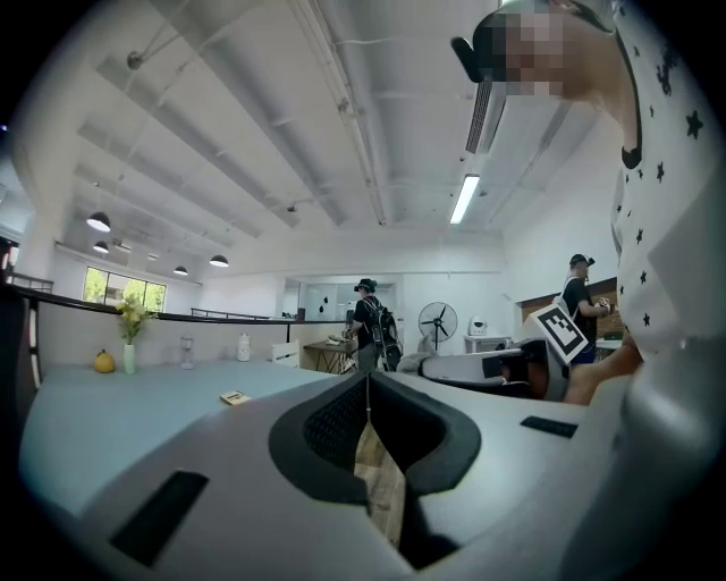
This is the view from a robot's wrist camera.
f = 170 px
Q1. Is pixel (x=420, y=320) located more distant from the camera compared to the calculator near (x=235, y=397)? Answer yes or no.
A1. Yes.

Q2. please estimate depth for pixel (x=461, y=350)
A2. 324.1 cm.

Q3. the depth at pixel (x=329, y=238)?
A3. 445.1 cm.

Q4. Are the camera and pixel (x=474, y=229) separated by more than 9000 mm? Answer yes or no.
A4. No.

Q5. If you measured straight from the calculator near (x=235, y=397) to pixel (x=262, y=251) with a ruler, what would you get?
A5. 531.3 cm.

